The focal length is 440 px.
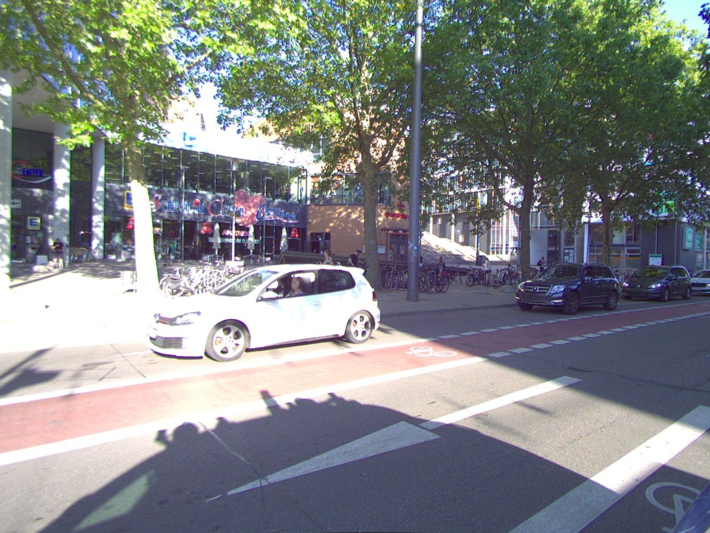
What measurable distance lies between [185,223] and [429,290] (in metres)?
28.1

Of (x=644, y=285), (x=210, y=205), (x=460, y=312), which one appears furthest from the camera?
(x=210, y=205)

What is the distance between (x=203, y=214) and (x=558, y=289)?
3421 centimetres

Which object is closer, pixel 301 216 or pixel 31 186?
pixel 31 186

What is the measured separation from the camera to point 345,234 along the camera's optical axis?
4517cm

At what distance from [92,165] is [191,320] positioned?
1344 inches

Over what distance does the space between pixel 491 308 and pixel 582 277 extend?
3.04 metres

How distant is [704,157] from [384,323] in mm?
23495

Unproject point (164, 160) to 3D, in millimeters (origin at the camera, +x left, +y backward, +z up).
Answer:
(19070, -44980, 10302)

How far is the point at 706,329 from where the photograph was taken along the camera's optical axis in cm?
1005

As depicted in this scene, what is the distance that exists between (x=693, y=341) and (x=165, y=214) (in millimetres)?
38450

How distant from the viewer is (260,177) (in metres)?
43.6

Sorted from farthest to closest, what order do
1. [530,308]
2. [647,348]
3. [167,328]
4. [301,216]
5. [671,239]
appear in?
[671,239], [301,216], [530,308], [647,348], [167,328]

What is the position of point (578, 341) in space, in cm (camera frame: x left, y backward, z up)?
(-439, -848, -141)

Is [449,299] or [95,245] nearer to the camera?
[449,299]

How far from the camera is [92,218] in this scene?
1369 inches

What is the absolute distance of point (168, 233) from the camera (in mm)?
38965

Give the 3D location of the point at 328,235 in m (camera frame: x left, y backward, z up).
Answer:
(2.90, -49.12, 3.30)

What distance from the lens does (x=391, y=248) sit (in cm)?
4462

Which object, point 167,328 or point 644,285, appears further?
point 644,285

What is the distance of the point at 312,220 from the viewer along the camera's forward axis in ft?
153

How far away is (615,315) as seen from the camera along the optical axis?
1268 cm

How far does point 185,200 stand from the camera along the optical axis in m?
39.7
